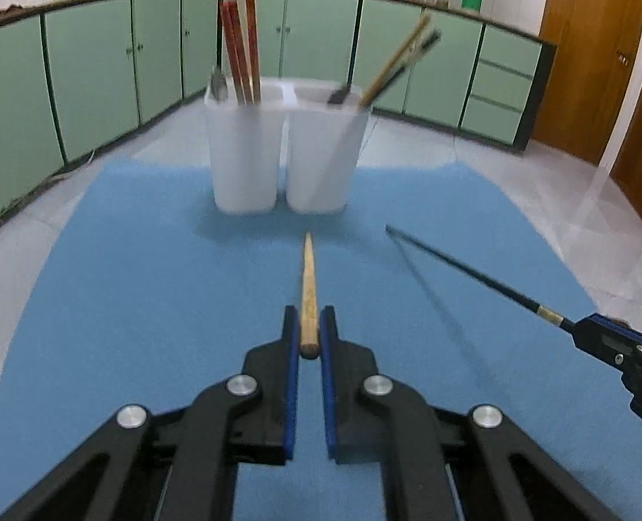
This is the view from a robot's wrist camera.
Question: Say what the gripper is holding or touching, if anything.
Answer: The gripper's two jaws are closed around a thin, light-coloured wooden stick.

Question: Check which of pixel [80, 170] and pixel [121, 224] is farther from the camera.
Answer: Pixel [80, 170].

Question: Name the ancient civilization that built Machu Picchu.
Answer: Machu Picchu was built by the Inca civilization.

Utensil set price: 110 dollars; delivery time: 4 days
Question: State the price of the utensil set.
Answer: 110 dollars

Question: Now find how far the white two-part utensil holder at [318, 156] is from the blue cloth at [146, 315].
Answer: 20.1 centimeters.

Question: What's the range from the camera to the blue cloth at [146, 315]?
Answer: 24.6 centimeters.

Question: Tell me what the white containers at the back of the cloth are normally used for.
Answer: Holding utensils upright

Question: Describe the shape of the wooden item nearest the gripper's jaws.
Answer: It is long and thin, tapering toward its far end.

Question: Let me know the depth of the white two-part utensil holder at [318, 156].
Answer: 31.0 centimeters.

